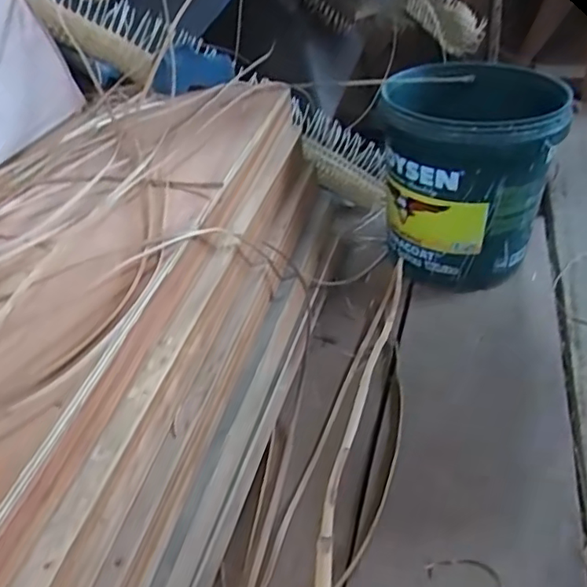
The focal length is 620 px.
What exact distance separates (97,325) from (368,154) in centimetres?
93.4

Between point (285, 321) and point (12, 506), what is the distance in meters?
0.55

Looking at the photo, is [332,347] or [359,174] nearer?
[332,347]

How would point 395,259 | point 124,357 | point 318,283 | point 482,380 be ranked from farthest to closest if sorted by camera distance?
point 395,259
point 318,283
point 482,380
point 124,357

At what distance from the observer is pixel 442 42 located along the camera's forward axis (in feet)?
5.42

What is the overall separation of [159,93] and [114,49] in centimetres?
10.2

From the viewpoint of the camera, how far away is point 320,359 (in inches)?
40.44

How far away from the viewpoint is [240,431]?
75.8cm

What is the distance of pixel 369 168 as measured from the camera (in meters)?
1.38

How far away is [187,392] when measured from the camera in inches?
25.95

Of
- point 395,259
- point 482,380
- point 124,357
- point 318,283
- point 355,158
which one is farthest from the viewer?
point 355,158

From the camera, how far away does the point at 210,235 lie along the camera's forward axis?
74.9cm

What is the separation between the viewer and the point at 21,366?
53.4cm

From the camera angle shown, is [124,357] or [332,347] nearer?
[124,357]

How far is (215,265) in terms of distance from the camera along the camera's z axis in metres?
0.75

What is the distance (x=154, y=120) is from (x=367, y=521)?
2.190ft

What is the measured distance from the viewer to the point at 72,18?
100.4 cm

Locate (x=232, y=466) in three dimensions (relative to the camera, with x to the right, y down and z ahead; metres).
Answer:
(-0.073, 0.206, 0.739)

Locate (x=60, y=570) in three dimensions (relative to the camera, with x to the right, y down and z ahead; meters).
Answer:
(-0.176, 0.209, 0.469)

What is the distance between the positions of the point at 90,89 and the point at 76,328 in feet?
1.95

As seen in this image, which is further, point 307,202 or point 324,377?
point 307,202

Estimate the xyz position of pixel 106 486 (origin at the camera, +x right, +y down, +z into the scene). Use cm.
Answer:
(-15.9, 16.4, 53.0)

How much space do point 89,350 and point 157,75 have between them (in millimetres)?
627
